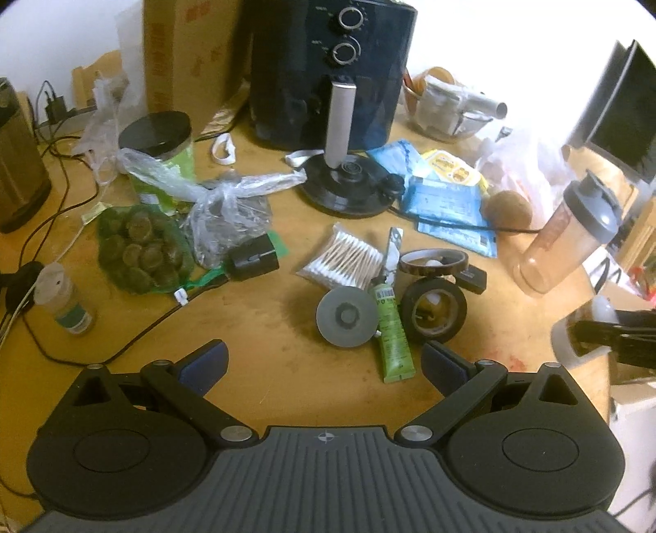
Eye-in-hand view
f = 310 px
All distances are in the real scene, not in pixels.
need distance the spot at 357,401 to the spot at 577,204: 33.1 centimetres
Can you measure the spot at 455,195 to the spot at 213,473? 47.6 centimetres
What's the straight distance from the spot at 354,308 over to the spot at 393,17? 38.4 centimetres
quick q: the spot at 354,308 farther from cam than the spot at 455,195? nope
